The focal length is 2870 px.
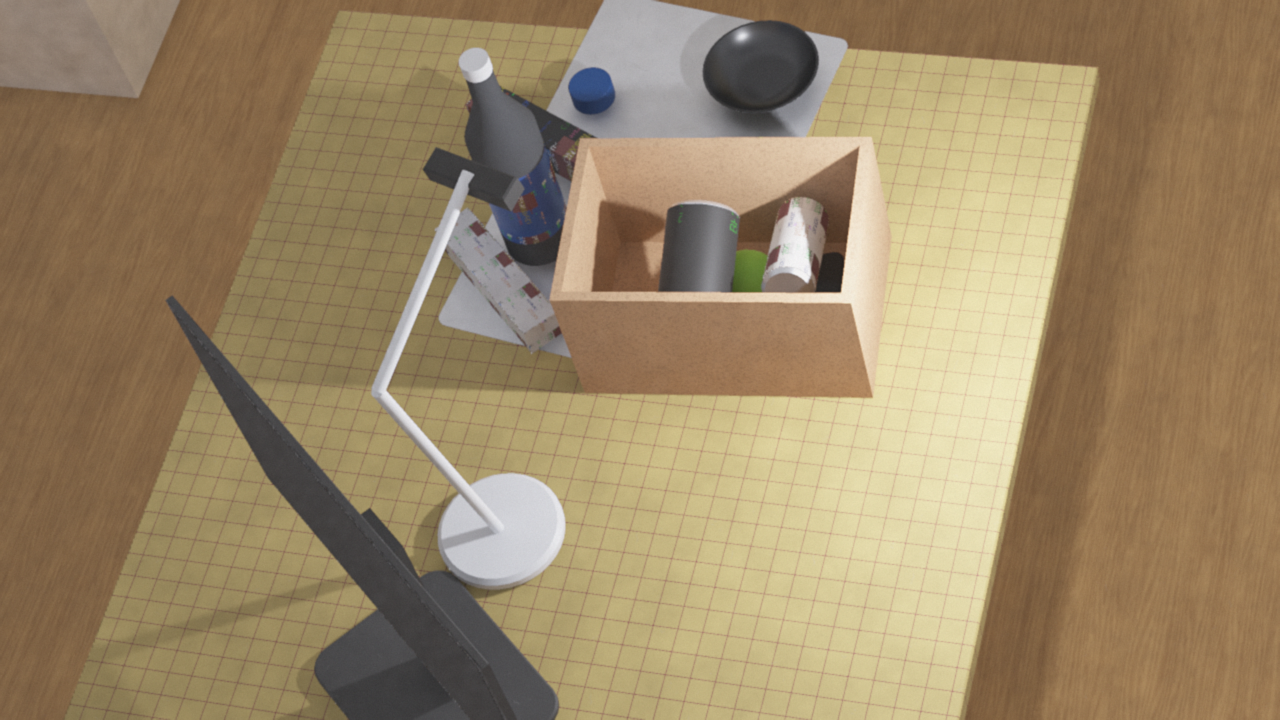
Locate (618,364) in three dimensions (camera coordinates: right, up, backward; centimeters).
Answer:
(-2.2, -0.5, -290.5)

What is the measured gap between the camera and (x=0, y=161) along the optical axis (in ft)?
14.82

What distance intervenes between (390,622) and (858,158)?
2.131 ft

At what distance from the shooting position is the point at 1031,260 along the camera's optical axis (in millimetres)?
2947

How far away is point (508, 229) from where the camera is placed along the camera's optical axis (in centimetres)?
301.9

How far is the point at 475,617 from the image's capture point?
282.7 cm

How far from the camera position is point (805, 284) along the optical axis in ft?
9.27

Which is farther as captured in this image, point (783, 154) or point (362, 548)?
point (783, 154)

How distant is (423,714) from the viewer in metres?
2.78

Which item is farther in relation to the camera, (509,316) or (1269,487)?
(1269,487)

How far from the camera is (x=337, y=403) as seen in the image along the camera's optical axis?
118.72 inches

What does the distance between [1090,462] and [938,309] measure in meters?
0.97

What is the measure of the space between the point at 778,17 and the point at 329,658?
71.62 inches

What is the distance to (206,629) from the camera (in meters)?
2.89

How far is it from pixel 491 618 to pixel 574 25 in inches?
70.66

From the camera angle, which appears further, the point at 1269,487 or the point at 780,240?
the point at 1269,487

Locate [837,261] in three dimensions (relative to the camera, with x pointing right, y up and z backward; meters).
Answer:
(0.205, 0.102, -2.978)
